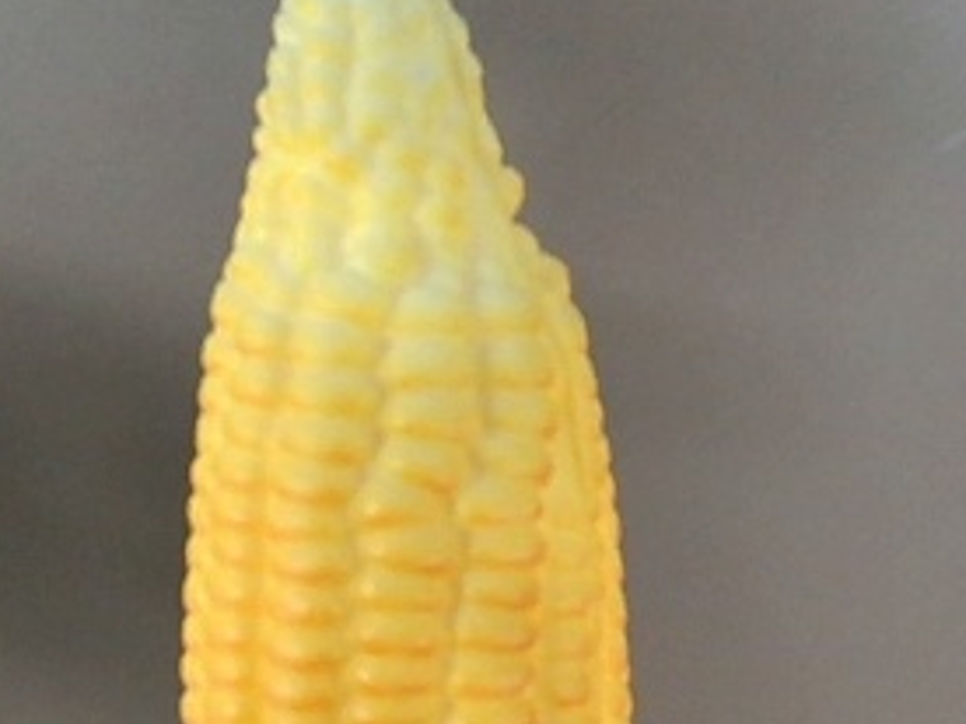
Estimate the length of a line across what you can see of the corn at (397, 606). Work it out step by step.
Real size ≈ 4.1 cm
Edge pixels: (187, 606), (621, 606)
Size in pixels = 621 - 187 = 434 px
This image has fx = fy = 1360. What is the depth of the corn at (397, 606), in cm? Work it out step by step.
Distance from the camera = focal length × real size / size in pixels = 1360 × 4.1 / 434 = 12.8 cm
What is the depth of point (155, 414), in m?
0.39
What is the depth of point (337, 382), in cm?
11.8
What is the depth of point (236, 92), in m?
0.35
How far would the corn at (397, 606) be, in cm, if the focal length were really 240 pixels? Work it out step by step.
Distance from the camera = focal length × real size / size in pixels = 240 × 4.1 / 434 = 2.3 cm
